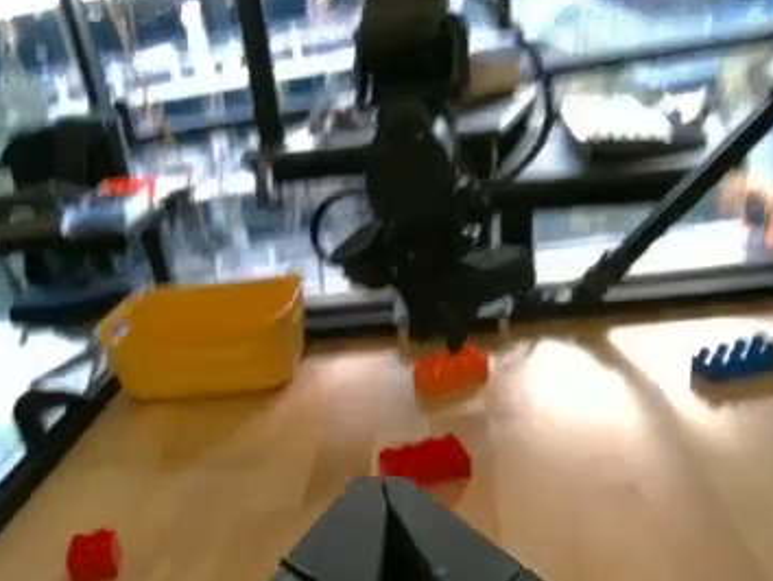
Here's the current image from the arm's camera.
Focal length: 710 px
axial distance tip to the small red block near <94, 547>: 32.7 cm
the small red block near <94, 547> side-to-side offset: left by 16.5 cm
